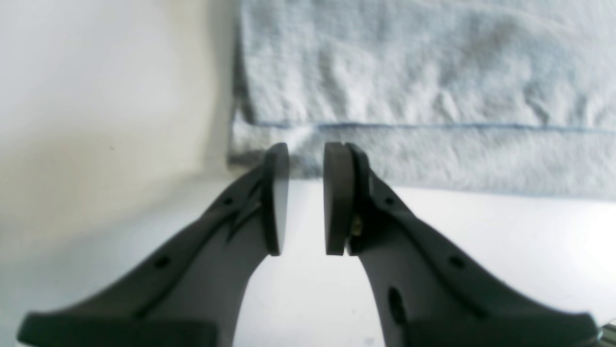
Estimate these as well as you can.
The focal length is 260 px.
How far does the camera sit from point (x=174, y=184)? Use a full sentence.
The camera sees point (x=174, y=184) at a depth of 12.9 cm.

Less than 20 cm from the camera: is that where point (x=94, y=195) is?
Yes.

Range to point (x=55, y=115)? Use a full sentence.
The range from the camera to point (x=55, y=115) is 12.5 cm.

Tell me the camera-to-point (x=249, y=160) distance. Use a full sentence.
Point (x=249, y=160) appears at a camera distance of 12.8 cm.

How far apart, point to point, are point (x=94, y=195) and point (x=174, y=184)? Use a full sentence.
The direct distance between point (x=94, y=195) and point (x=174, y=184) works out to 3.8 cm.

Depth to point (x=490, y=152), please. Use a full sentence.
The distance between the lens and point (x=490, y=152) is 13.9 cm.

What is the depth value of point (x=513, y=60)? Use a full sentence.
Point (x=513, y=60) is at a depth of 14.0 cm.

